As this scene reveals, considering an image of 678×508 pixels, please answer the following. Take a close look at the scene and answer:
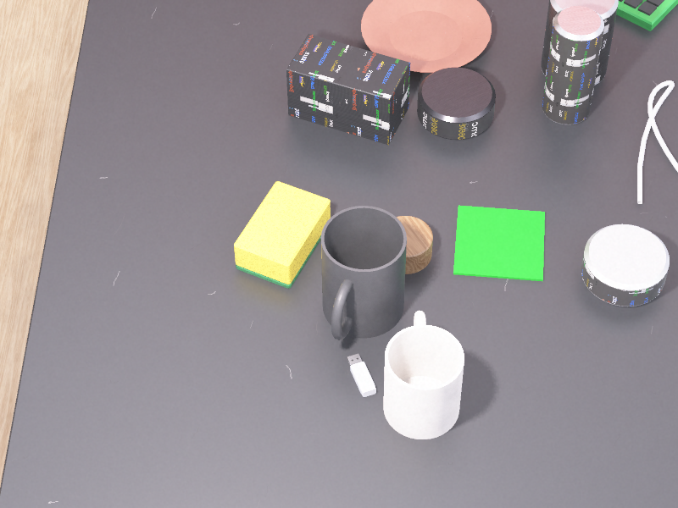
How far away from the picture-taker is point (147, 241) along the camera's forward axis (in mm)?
1620

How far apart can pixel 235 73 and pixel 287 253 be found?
306mm

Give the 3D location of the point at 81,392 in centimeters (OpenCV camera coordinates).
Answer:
(-24.8, 13.3, 150.3)

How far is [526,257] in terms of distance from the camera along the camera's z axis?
62.97 inches

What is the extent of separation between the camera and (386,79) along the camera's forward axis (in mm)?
1665

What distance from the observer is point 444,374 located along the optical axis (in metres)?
1.49

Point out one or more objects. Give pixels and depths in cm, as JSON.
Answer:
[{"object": "plate", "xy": [427, 31], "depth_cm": 180.9}]

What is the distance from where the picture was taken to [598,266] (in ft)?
5.09

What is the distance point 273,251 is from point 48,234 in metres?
0.25

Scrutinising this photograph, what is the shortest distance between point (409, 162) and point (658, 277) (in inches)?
12.00

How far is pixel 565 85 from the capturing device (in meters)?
1.67

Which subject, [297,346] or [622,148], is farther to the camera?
[622,148]

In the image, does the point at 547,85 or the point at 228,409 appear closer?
the point at 228,409

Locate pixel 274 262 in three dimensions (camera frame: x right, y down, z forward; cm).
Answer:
(-6.5, 0.8, 155.5)

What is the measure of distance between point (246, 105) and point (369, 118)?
0.15m

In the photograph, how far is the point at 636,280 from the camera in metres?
1.54

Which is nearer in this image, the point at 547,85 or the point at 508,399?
the point at 508,399

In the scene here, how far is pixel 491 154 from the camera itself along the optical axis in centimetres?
169.3
